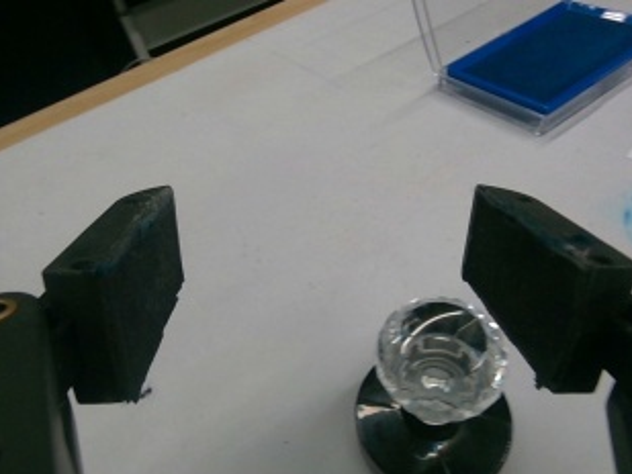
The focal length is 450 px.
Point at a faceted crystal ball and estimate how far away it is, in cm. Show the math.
Location: (440, 362)
Edges: (379, 361), (506, 361)
Size in the image = 506 - 379 = 127 px
Actual size: about 3.5 cm
Depth = focal length * actual size / size in the image = 450 * 3.5 / 127 = 12.4 cm
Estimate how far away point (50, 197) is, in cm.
32.0
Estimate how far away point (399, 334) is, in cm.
13.1
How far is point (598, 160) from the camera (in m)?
0.25
